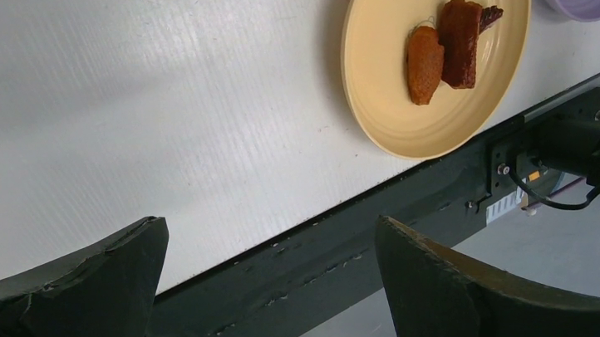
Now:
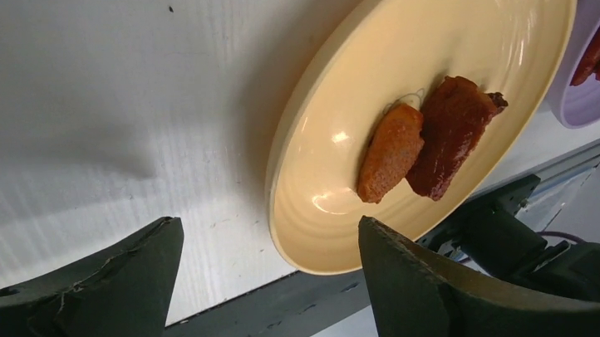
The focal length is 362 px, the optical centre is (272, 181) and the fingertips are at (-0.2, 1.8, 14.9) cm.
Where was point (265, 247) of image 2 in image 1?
[358, 152]
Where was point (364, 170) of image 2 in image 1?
[409, 78]
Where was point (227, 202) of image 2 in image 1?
[324, 112]
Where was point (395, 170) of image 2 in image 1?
[431, 72]
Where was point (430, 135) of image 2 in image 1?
[447, 42]
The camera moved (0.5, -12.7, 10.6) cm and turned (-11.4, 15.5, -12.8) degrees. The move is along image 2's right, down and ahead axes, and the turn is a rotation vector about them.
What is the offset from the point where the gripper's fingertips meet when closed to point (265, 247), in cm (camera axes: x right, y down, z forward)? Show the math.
Same point in image 1: (358, 152)
Lens distortion: small
Corrected for the turn = (358, 152) rotated by (11.4, -15.5, 12.8) degrees = (272, 89)
Shift in y = 89 - 247 = -158 px
Pixels from centre = 89 - 181 = -92 px
Depth = (focal length × move down - pixels from centre × move ahead) / shift = (362 × (-12.7) - (-92) × 10.6) / (-158) = (-4597.4 - (-975.2)) / (-158) = -3622.2 / (-158) = 22.9 cm
Right of the camera = (x - centre x) × depth / focal length = (265 - 272) × 22.9 / 362 = -0.4 cm
Down from the camera = (y - centre y) × depth / focal length = (247 - 181) × 22.9 / 362 = 4.2 cm
Offset = (right, down, depth) - fingertips = (-0.4, 4.2, 22.9) - (-0.2, 1.8, 14.9) = (-0.2, 2.4, 8.0) cm
Between the fingers? no
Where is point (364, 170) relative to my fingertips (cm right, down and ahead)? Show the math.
Same point in image 1: (409, 78)
Lens distortion: small
Corrected for the turn = (409, 78) rotated by (11.4, -15.5, 12.8) degrees = (338, 29)
Shift in y = 29 - 170 = -141 px
Pixels from centre = 29 - 181 = -152 px
Depth = (focal length × move down - pixels from centre × move ahead) / shift = (362 × (-12.7) - (-152) × 10.6) / (-141) = (-4597.4 - (-1611.2)) / (-141) = -2986.2 / (-141) = 21.2 cm
Right of the camera = (x - centre x) × depth / focal length = (364 - 272) × 21.2 / 362 = 5.4 cm
Down from the camera = (y - centre y) × depth / focal length = (170 - 181) × 21.2 / 362 = -0.6 cm
Offset = (right, down, depth) - fingertips = (5.4, -0.6, 21.2) - (-0.2, 1.8, 14.9) = (5.6, -2.4, 6.3) cm
Between the fingers? no
